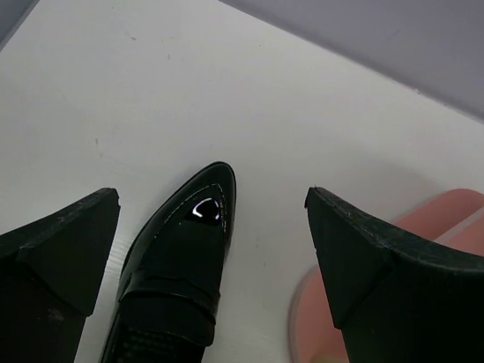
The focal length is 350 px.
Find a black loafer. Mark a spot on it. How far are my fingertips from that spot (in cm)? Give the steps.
Where the fingertips would meet: pixel (211, 194), depth ~ 14.9 cm
Black loafer: pixel (173, 266), depth ~ 30.0 cm
Ahead = object depth - fingertip depth = 30.0 - 14.9 = 15.1 cm
Right of the fingertips ~ -4.0 cm
Down from the fingertips ~ 8.0 cm
Distance = sqrt(ahead**2 + right**2 + down**2) = sqrt(15.1**2 + (-4.0)**2 + 8.0**2) = 17.6 cm
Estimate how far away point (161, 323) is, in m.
0.268
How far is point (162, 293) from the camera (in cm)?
28.3
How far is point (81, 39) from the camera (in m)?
0.438
